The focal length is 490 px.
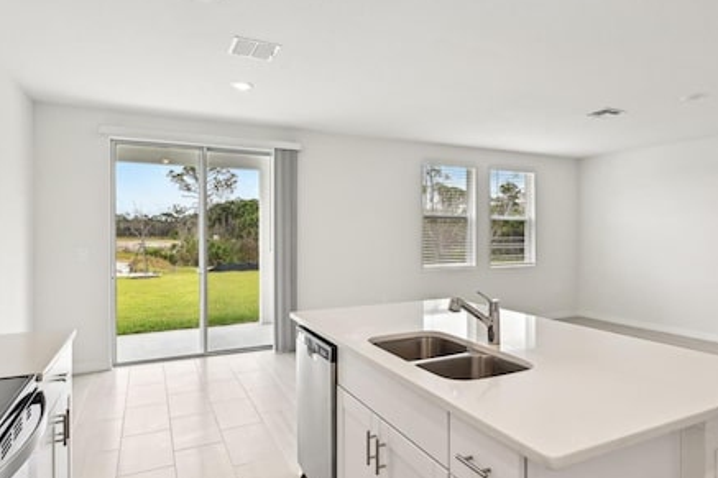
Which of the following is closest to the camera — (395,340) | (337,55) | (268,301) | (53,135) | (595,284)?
(395,340)

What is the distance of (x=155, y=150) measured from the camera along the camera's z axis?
5.39 m

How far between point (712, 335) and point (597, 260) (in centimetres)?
201

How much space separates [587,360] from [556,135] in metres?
4.76

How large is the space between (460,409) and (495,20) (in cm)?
232

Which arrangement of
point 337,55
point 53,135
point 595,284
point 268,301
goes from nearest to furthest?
point 337,55, point 53,135, point 268,301, point 595,284

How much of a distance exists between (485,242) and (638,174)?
2391 mm

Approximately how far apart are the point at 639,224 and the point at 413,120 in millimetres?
3842

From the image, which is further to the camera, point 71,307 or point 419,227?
point 419,227

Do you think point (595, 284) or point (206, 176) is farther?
point (595, 284)

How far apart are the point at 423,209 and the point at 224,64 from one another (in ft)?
11.7

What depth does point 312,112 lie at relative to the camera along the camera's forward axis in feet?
16.4

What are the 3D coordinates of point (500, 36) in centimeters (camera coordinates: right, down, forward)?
(89, -127, 299)

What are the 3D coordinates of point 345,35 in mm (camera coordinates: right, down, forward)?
(-67, -1266, 3062)

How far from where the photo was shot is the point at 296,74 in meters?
3.85

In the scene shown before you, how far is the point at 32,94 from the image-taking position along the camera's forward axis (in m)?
4.64

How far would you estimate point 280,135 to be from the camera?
5.74 m

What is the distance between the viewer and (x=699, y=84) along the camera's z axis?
12.2ft

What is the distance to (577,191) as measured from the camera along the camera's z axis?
302 inches

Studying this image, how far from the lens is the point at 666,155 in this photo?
20.4 ft

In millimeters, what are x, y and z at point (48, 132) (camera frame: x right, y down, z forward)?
(-2875, -1007, 4968)

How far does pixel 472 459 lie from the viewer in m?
1.30

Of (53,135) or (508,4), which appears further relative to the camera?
(53,135)
